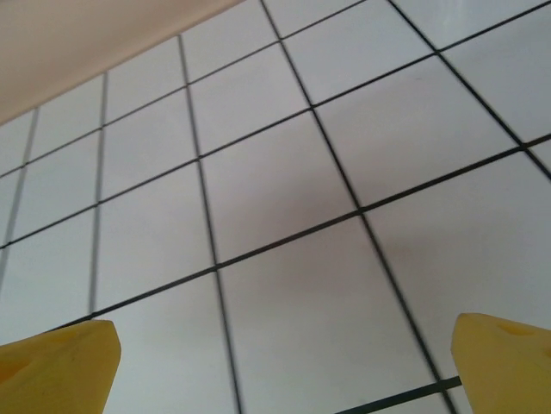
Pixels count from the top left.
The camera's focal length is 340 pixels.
- How much distance lies between the spot at column 349, row 175 and the spot at column 418, row 47, point to point?
Options: 12 cm | 23 cm
- 12 cm
- Camera-to-spot at column 120, row 194 range?
Options: 43 cm | 29 cm
- 29 cm
- In this picture, how far from the camera is the spot at column 418, row 47?
Options: 26 cm | 98 cm | 50 cm | 13 cm
- 26 cm
- Distance of the spot at column 349, row 175 from the lens?
Options: 15 cm | 23 cm
- 23 cm
- At what distance from the camera does the spot at column 89, row 385 appear?
Options: 5 cm | 8 cm
- 8 cm
- What's the depth of the spot at column 19, row 18 in this frame?
Options: 78 cm | 163 cm | 340 cm | 37 cm
- 37 cm
- When you look at this photo, can you tell me which of the two, the spot at column 448, row 185 or the spot at column 523, row 298, is positioned farther away from the camera that took it?
Options: the spot at column 448, row 185 | the spot at column 523, row 298
- the spot at column 448, row 185
